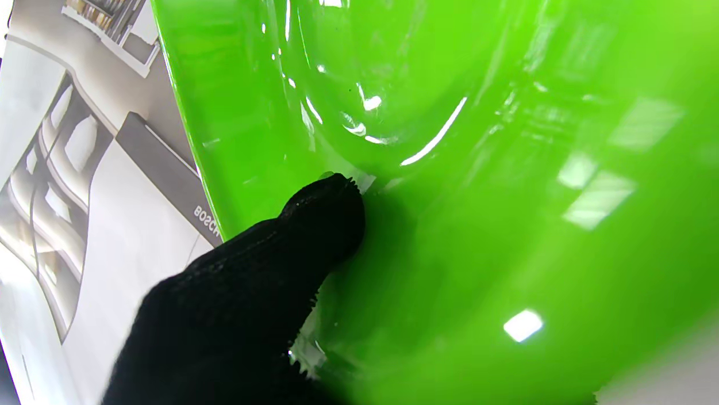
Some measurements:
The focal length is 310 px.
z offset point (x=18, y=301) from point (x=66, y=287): 4.8 inches
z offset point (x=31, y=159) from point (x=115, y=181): 6.1 inches
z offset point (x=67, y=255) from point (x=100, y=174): 3.2 inches
